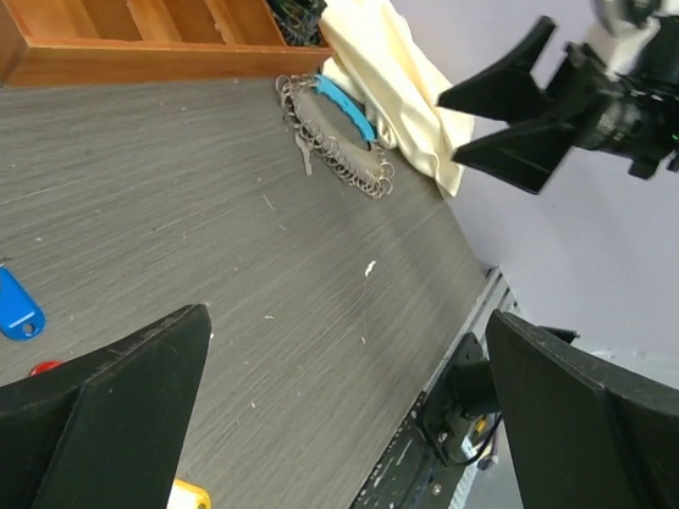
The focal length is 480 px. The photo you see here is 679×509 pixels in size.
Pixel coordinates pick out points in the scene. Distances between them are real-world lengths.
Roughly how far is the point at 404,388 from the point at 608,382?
0.457 metres

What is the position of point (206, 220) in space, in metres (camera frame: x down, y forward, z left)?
(-0.028, 0.402, 0.110)

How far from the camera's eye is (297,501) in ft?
1.226

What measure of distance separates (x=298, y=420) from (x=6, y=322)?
225 millimetres

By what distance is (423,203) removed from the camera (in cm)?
70.8

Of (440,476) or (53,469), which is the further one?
(440,476)

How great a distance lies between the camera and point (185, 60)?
398 mm

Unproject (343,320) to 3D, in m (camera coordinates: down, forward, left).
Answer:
(0.067, 0.487, -0.005)

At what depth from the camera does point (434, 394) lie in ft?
1.803

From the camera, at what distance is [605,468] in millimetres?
79

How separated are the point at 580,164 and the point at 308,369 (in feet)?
1.781

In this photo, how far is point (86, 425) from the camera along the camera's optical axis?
8.2 centimetres

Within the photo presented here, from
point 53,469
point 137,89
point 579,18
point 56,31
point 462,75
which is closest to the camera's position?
point 53,469

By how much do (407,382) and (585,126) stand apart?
1.039 feet

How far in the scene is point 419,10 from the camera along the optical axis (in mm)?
746

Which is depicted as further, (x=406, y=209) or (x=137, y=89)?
(x=406, y=209)

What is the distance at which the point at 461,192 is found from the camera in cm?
82.3

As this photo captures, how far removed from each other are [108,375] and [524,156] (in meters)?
0.371

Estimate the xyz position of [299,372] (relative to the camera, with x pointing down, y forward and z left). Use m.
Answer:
(0.104, 0.421, 0.035)

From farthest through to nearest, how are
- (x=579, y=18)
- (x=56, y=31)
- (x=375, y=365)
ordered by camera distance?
1. (x=579, y=18)
2. (x=375, y=365)
3. (x=56, y=31)

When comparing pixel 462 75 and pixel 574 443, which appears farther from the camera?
pixel 462 75

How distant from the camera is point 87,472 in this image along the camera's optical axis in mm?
83

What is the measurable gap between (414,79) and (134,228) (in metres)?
0.461
